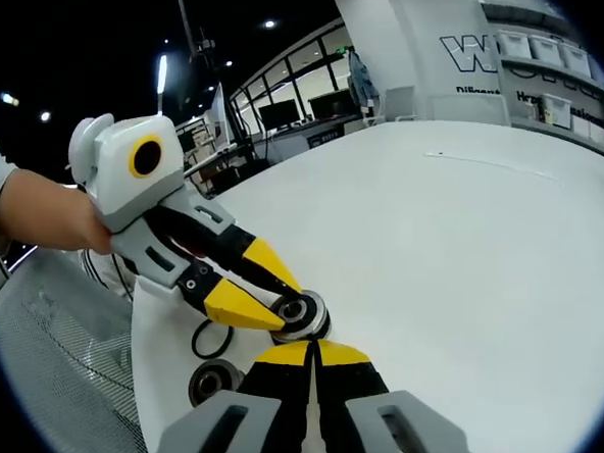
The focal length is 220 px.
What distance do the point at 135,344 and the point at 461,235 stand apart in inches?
14.36

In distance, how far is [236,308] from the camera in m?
0.113

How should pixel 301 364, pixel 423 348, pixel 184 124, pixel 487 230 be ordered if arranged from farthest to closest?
pixel 184 124
pixel 487 230
pixel 423 348
pixel 301 364

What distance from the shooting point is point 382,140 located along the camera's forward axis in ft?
1.930

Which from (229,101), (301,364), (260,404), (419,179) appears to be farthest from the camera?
(229,101)

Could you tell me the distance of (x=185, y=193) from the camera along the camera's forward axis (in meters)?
0.158

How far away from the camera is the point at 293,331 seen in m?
0.121

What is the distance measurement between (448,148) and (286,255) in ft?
1.418

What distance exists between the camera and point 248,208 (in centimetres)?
40.5

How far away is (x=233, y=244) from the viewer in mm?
143

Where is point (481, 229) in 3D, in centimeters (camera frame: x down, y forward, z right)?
(-0.1, 15.6, 17.3)

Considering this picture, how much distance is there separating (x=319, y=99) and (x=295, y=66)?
1.217m

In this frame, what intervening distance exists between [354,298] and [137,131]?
18.9 centimetres

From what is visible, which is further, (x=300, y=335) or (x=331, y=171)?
(x=331, y=171)

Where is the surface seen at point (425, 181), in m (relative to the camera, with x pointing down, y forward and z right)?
(-0.069, 0.276, 0.181)

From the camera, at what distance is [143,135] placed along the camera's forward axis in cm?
10.0

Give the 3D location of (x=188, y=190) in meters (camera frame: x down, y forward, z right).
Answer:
(-0.031, 0.162, -0.095)

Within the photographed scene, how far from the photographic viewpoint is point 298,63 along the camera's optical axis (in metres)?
3.168

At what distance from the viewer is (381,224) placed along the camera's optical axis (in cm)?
21.9

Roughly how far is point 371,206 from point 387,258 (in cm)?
10.2

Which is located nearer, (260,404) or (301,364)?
(260,404)

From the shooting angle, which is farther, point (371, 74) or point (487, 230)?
point (371, 74)

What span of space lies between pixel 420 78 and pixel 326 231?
7.716 feet
